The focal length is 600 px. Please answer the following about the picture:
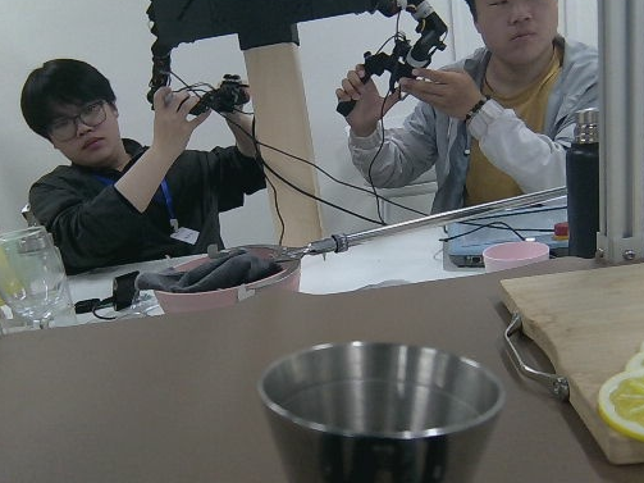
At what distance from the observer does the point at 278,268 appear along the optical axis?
0.80m

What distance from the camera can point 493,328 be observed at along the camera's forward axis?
0.46 metres

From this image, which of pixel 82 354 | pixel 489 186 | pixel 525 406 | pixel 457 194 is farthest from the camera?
pixel 457 194

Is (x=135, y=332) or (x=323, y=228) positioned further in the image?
(x=323, y=228)

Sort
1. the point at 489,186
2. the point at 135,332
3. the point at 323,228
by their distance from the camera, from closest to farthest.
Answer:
the point at 135,332, the point at 323,228, the point at 489,186

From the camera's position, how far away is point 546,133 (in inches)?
50.92

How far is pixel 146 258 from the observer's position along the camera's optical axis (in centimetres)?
137.9

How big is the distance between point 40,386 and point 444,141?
3.867 ft

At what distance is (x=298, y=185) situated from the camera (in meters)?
1.17

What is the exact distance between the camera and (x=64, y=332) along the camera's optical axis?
0.61 m

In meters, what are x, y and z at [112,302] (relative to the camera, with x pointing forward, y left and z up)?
(1.009, 0.357, -0.105)

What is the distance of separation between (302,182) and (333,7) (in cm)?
32.1

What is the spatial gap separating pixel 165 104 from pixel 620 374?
1.07 metres

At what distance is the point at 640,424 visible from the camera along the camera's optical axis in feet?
0.91

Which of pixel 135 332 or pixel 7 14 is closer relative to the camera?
pixel 135 332

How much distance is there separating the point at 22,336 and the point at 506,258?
55.3 centimetres

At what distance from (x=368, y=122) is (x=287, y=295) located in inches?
31.80

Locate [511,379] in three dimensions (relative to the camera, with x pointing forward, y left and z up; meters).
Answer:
(0.378, -0.122, -0.089)

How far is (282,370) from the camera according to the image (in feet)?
0.47

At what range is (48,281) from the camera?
0.72 m

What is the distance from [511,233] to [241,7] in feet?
2.07

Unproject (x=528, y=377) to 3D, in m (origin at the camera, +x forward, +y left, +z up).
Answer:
(0.368, -0.129, -0.085)

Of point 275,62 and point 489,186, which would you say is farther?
point 489,186
